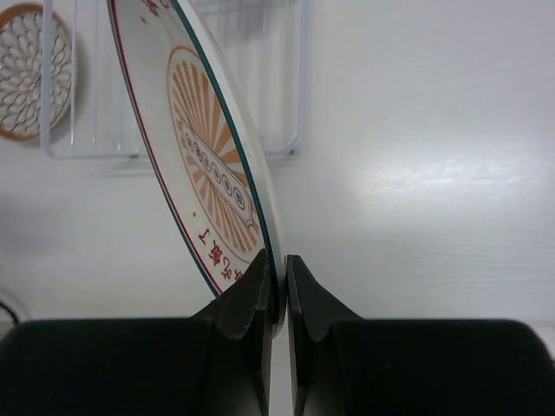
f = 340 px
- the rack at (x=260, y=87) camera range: 44cm
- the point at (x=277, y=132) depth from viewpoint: 43cm
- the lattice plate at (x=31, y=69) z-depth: 53cm
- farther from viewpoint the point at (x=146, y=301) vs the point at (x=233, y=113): The point at (x=146, y=301)
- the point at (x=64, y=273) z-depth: 52cm
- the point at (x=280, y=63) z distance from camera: 43cm
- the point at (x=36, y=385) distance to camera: 3cm
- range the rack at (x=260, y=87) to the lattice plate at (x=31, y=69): 38cm
